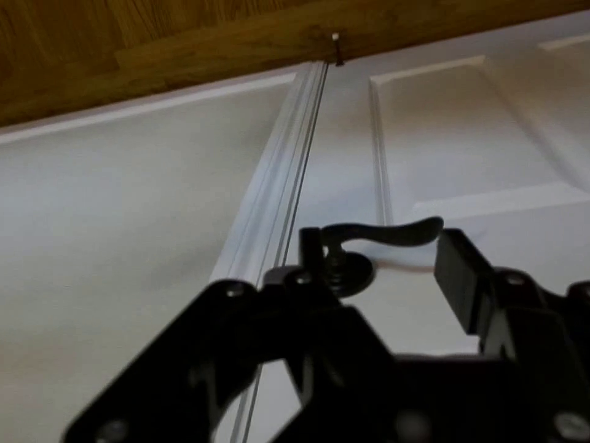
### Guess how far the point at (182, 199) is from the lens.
28 in

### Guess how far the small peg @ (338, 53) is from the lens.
51 in

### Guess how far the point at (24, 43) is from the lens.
55 in

